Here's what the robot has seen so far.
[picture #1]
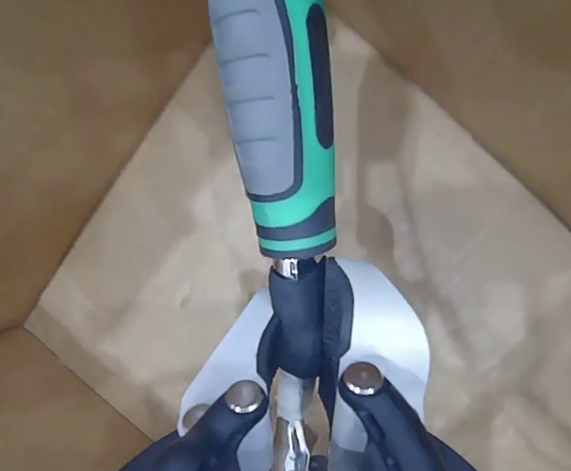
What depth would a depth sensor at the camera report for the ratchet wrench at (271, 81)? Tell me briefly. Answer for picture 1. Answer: I'd say 8.4 cm.
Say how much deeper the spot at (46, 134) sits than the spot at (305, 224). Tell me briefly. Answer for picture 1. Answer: By about 4.7 cm.
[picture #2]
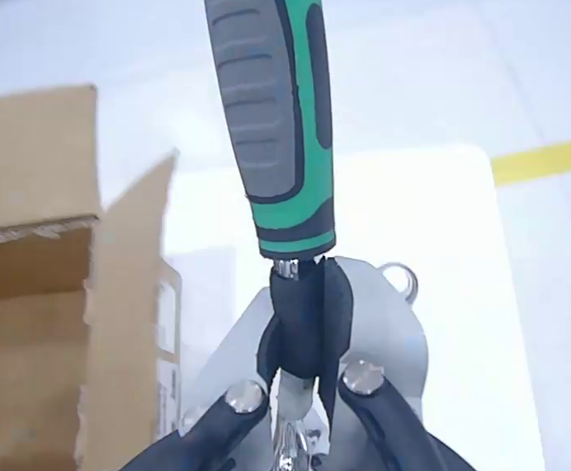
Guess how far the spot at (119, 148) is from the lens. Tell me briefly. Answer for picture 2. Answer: Approximately 136.9 cm.
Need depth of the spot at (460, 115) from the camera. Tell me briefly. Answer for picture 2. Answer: That's 119.6 cm.
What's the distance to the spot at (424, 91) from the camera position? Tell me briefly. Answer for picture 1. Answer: It's 16.9 cm away.
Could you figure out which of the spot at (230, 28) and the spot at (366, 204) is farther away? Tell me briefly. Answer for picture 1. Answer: Farther: the spot at (366, 204)
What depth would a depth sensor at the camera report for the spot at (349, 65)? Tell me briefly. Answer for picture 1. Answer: I'd say 17.7 cm.
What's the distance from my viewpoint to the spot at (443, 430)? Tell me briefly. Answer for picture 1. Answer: Its depth is about 18.1 cm.
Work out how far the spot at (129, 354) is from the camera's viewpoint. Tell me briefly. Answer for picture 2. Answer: Estimated at 23.8 cm.
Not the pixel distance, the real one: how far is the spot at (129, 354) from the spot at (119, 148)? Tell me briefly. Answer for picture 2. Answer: About 126.9 cm, straight-line.
